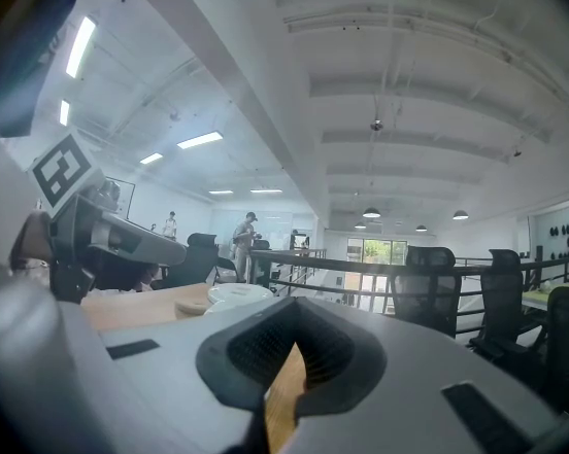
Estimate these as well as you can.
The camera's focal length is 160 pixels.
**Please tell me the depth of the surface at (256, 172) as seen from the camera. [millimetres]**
5256 mm.

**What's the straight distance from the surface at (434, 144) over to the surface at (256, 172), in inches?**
207.1 in.

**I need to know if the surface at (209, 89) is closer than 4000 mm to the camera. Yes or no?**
Yes.

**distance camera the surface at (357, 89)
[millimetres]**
1744 mm.

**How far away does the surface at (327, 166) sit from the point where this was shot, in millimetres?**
4350 mm.

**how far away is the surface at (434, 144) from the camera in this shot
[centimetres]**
224.7 cm.

